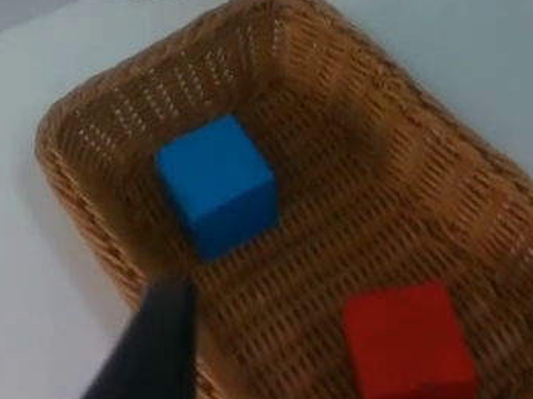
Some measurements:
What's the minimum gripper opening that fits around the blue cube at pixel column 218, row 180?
Probably around 5.4 cm.
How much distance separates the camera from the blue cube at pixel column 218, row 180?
Estimated at 50.1 cm.
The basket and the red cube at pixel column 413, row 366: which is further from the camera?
The basket is further away.
